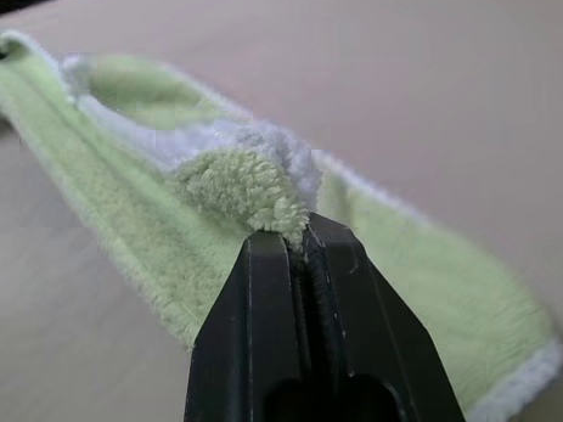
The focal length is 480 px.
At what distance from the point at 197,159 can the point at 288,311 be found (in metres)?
0.06

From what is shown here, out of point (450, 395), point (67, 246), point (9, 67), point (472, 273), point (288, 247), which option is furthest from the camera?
point (9, 67)

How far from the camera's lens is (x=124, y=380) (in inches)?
7.37

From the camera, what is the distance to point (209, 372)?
0.199 feet

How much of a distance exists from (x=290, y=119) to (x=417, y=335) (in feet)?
0.88

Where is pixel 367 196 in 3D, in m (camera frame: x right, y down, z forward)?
(0.043, -0.007, 0.243)

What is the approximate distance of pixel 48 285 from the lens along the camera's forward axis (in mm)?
237

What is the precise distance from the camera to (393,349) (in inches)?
2.48

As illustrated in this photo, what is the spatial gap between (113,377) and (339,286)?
153mm

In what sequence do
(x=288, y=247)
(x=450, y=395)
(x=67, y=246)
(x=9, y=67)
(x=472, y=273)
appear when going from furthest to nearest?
(x=9, y=67) → (x=67, y=246) → (x=472, y=273) → (x=288, y=247) → (x=450, y=395)

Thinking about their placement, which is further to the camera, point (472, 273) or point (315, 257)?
point (472, 273)

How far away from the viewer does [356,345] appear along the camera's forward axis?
2.43 inches

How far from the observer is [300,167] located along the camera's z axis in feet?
0.34

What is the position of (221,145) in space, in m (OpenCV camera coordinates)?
(-0.013, -0.015, 0.106)

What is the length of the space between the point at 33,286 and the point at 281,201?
197mm

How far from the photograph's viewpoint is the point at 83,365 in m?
0.20

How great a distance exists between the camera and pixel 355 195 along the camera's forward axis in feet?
0.80

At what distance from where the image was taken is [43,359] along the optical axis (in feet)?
0.67

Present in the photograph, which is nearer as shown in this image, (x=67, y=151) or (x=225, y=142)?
(x=225, y=142)

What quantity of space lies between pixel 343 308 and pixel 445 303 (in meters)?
0.12

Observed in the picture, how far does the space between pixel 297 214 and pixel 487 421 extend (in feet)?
0.34

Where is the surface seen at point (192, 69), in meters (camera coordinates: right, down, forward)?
(-0.079, -0.126, 0.421)

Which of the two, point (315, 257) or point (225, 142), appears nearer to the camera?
point (315, 257)
